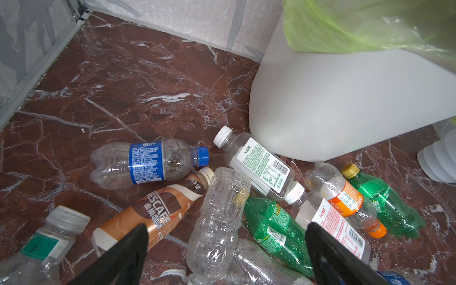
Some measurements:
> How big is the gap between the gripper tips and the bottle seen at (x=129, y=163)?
The bottle seen at (x=129, y=163) lies roughly 7.1in from the fingertips.
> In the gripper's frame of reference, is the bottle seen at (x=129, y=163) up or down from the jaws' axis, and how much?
The up/down move of the end effector in its own frame that lines it up with the bottle seen at (x=129, y=163) is 1.3in down.
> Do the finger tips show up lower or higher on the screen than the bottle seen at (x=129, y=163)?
The finger tips are lower in the picture.
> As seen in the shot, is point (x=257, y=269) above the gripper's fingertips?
No.
